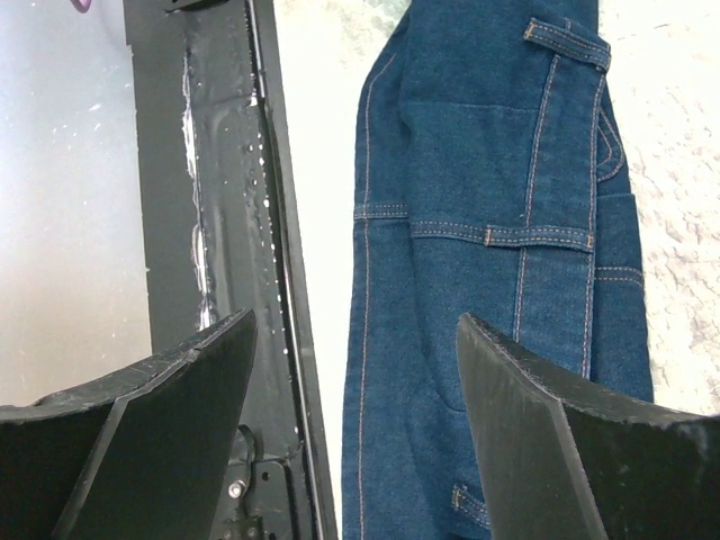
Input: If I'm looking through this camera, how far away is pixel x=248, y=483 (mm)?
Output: Estimated at 317 mm.
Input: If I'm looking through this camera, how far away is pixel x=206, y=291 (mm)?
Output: Estimated at 358 mm.
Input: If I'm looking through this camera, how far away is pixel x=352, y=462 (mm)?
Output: Estimated at 303 mm.
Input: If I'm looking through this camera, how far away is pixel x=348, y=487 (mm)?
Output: Estimated at 297 mm.
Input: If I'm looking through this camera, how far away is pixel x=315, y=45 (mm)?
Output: Estimated at 387 mm.
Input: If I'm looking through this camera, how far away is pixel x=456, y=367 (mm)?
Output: Estimated at 260 mm.
